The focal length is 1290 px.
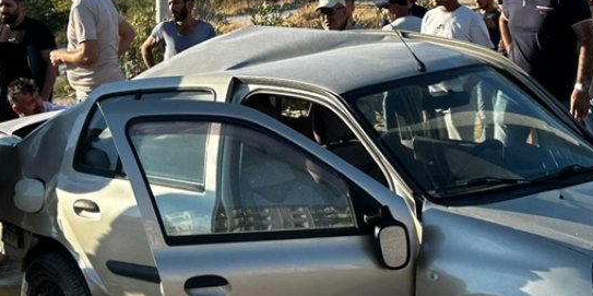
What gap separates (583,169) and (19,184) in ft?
9.03

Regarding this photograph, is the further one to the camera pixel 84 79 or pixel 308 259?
pixel 84 79

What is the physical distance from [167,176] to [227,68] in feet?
2.27

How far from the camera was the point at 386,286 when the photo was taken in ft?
16.5

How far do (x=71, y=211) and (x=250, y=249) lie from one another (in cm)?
138

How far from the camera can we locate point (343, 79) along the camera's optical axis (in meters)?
5.56

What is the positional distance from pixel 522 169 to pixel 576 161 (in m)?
0.38

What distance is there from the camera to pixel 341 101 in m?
5.42

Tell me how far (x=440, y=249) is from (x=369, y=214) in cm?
31

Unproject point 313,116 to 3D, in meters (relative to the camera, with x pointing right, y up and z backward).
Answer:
(0.08, 0.14, -5.60)

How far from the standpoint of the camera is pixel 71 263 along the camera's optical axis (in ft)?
20.5

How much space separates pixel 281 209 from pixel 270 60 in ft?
3.53

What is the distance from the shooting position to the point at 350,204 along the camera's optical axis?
5.08 meters

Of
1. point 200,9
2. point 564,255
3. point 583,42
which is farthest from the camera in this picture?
point 200,9

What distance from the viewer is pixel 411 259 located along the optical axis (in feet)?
16.5

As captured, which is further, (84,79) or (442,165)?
(84,79)

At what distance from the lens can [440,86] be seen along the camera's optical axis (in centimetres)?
569

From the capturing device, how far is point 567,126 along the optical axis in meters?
6.05

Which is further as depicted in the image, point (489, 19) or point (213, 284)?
point (489, 19)

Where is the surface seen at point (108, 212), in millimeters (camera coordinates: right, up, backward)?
(-866, -297, -5943)

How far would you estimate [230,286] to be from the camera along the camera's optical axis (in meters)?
5.02

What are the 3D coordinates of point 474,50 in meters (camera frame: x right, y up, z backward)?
(0.86, 0.47, -6.19)

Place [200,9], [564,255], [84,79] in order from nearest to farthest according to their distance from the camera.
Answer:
[564,255]
[84,79]
[200,9]
